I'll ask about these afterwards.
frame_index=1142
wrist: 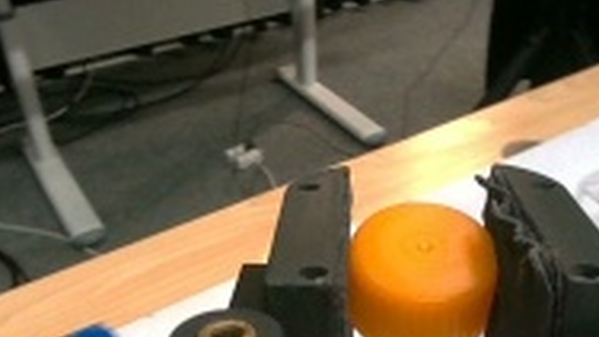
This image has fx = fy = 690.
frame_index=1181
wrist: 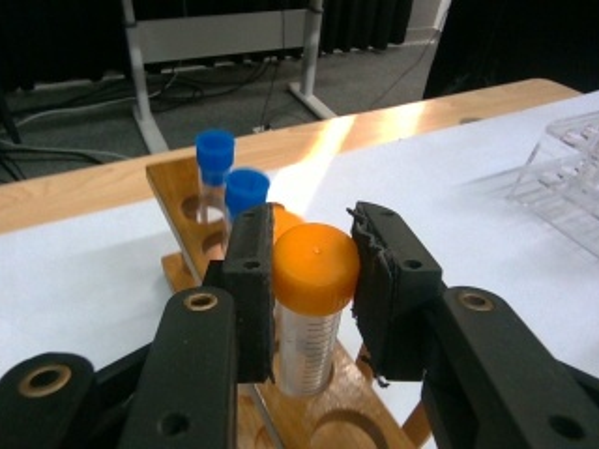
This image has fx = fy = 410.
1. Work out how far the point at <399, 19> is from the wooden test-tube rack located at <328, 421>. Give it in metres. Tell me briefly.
~2.72 meters
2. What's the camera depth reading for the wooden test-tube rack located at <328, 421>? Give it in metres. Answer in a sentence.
I'd say 0.12 meters.
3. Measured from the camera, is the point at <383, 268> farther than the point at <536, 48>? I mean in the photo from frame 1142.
Nope.
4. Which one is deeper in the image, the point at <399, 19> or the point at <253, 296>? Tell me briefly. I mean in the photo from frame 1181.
Looks like the point at <399, 19>.
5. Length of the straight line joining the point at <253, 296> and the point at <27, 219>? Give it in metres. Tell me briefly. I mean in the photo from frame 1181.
Around 0.33 meters, point to point.
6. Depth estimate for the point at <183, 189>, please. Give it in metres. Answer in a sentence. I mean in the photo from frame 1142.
Its depth is about 1.67 meters.
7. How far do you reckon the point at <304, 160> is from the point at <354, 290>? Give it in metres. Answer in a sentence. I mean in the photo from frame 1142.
It's about 1.66 meters.
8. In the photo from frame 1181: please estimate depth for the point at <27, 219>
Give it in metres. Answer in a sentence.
The depth is 0.32 meters.
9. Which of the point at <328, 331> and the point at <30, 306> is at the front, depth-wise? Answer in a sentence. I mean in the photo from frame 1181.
The point at <328, 331> is the nearer one.
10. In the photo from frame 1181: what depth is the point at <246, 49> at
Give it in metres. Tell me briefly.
Around 1.68 meters.
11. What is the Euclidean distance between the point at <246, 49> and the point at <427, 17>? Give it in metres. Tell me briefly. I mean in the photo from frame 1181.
1.52 meters or so.
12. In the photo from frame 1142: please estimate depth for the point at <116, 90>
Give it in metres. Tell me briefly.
2.11 meters.
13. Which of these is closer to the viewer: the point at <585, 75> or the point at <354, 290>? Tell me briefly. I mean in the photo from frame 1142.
Looks like the point at <354, 290>.
